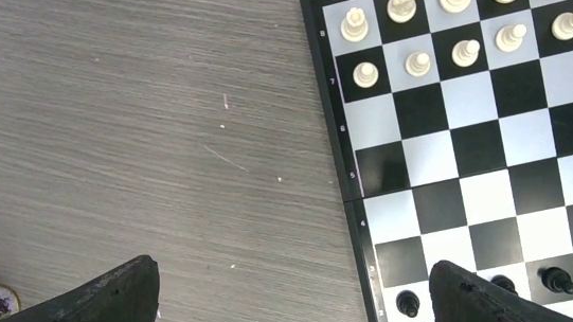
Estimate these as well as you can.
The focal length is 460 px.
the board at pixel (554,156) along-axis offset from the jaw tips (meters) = 0.13
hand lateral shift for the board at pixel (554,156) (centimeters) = right 17
